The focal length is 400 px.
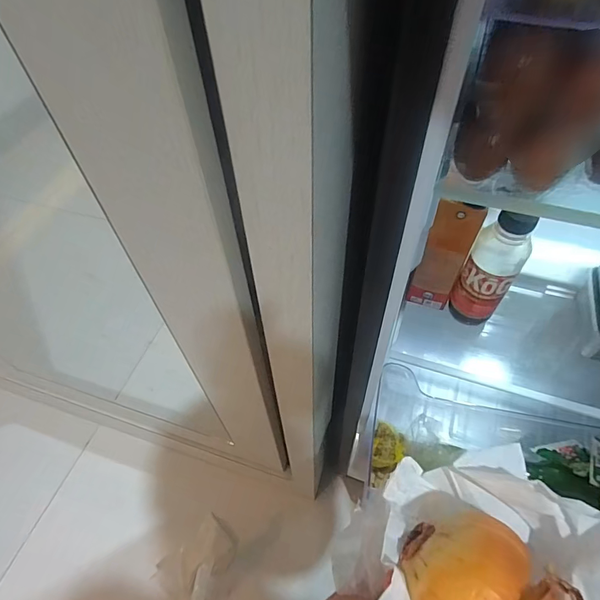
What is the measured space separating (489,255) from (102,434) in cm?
81.9

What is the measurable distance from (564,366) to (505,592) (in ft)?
1.972

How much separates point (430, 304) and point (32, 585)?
0.875 m

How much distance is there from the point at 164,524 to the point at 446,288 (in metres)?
0.616

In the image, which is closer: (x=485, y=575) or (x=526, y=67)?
(x=485, y=575)

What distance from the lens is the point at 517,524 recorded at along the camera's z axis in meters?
0.251

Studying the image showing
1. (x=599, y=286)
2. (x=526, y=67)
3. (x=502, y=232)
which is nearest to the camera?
(x=526, y=67)

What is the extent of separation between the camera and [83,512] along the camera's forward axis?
81.6cm

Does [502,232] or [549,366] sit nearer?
[502,232]

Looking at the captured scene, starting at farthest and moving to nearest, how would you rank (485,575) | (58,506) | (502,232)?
1. (58,506)
2. (502,232)
3. (485,575)

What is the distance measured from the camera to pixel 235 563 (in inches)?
26.55

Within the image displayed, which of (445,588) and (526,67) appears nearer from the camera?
(445,588)

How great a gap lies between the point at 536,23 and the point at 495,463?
269 mm

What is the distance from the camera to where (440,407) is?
2.445 ft

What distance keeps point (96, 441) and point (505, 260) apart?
0.837 m

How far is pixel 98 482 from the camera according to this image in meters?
0.842

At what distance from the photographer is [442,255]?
535 millimetres

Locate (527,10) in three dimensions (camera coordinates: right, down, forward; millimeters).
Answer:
(135, -171, 235)

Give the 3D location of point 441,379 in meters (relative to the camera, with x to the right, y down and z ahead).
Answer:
(0.280, 0.157, 0.781)

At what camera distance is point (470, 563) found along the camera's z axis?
19.8 cm

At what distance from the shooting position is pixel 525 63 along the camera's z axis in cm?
25.8

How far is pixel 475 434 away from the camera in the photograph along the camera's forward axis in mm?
718

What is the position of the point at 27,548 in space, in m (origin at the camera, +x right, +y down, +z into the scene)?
(-0.502, 0.457, 0.728)
